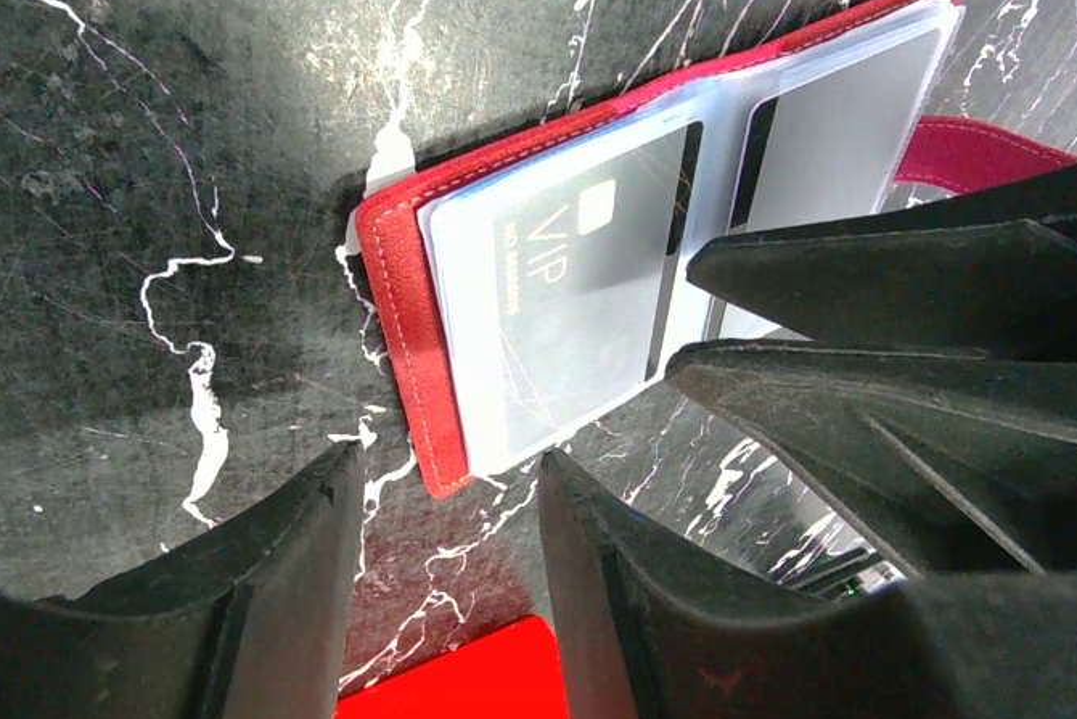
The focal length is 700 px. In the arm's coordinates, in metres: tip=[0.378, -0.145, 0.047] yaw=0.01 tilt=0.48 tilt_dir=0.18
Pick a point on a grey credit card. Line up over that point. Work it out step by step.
Grey credit card: at (587, 245)
Going straight down, the gripper lands at: (404, 387)
Error right in the image: about 0.044 m
Error up in the image: about 0.029 m
Image right, in the arm's axes = (cos(yaw), sin(yaw)) = (cos(0.01), sin(0.01)) = (1.000, 0.010)
Image up, in the arm's axes = (-sin(yaw), cos(yaw)) = (-0.010, 1.000)
Move = error right * image right + error up * image up = 0.044 * (1.000, 0.010) + 0.029 * (-0.010, 1.000) = (0.044, 0.029) m
Target = tip + move = (0.378, -0.145) + (0.044, 0.029) = (0.422, -0.116) m
Distance to move = sqrt(0.044^2 + 0.029^2) = 0.053 m
Lined up before the move (within 0.02 m)? 0.053 >= 0.02, so no
